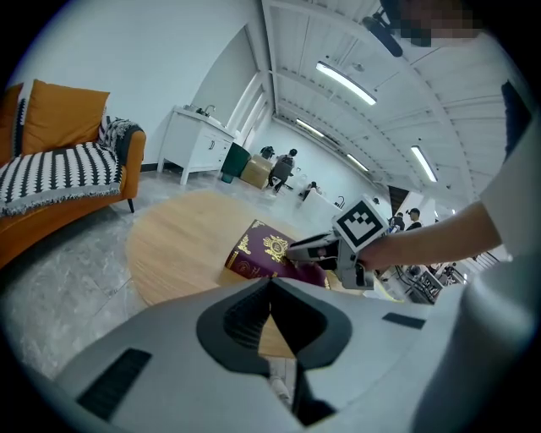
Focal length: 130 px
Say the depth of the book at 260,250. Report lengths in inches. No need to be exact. Roughly 10 inches.
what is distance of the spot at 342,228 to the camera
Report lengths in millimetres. Maybe 177 millimetres.
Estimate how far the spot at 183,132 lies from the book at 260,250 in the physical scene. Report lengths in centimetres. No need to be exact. My estimate is 157 centimetres.
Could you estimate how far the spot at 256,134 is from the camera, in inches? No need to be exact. Estimated at 174 inches.
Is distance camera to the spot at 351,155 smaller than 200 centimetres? No.
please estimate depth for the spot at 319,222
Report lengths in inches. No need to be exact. Its depth is about 103 inches.
